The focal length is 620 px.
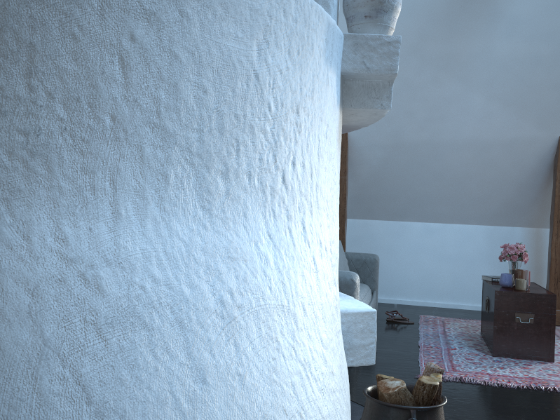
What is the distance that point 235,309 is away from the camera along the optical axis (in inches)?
51.2

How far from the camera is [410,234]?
23.6 feet

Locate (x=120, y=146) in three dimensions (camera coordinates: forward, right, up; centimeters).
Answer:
(123, -32, 13)

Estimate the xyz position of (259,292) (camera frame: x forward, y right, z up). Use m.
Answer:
(1.39, -0.05, -0.18)

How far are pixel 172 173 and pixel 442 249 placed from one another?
6198 millimetres

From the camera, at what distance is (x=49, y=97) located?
115 centimetres

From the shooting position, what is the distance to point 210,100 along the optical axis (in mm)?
1376

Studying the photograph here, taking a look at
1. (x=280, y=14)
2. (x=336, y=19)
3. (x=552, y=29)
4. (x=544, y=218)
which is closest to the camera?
(x=280, y=14)

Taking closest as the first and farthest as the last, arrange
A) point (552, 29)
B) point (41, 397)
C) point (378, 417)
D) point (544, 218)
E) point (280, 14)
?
point (41, 397)
point (280, 14)
point (378, 417)
point (552, 29)
point (544, 218)

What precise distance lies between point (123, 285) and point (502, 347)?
13.5ft

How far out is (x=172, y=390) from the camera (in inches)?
43.0

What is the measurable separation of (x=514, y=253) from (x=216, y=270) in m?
4.43

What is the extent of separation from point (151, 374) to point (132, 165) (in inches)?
16.2

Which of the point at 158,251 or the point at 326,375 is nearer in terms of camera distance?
the point at 158,251

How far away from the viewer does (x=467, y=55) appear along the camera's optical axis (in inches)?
228

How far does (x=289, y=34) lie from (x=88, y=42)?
22.9 inches

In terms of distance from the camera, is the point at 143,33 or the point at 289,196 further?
the point at 289,196

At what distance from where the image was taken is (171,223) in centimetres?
127

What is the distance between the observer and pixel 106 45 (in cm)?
121

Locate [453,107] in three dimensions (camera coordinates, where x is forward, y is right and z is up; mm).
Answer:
(6150, 1716, 1012)

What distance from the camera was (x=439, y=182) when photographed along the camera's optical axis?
266 inches

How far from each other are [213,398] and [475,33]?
5.24m

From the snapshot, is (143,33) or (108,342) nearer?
(108,342)
